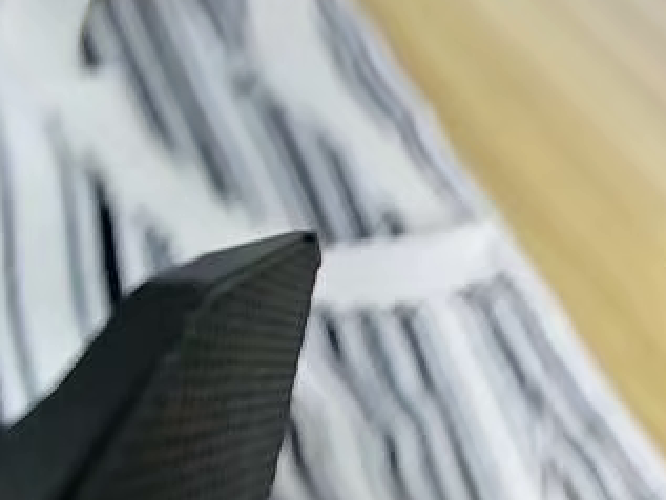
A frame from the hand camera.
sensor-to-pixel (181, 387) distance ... 6.7 cm
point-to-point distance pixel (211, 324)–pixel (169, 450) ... 1.3 cm
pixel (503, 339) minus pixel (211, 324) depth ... 15.0 cm
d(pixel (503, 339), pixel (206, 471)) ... 16.6 cm
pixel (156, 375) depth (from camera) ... 6.4 cm
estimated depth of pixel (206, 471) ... 7.3 cm
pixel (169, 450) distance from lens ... 6.6 cm
